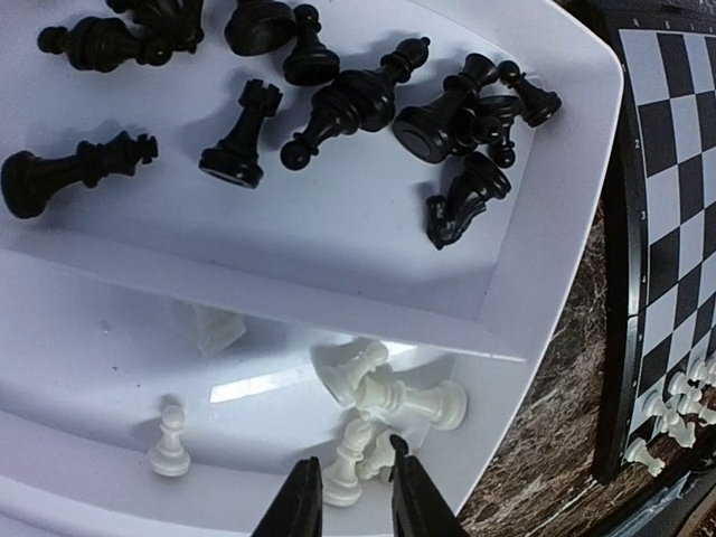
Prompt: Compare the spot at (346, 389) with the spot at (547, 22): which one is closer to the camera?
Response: the spot at (547, 22)

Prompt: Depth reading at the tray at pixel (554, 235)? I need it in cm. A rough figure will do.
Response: about 11 cm

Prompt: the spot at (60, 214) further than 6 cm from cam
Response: yes

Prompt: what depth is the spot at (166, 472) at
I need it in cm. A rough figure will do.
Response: about 11 cm

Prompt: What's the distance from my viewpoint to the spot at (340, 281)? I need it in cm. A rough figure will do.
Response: about 12 cm

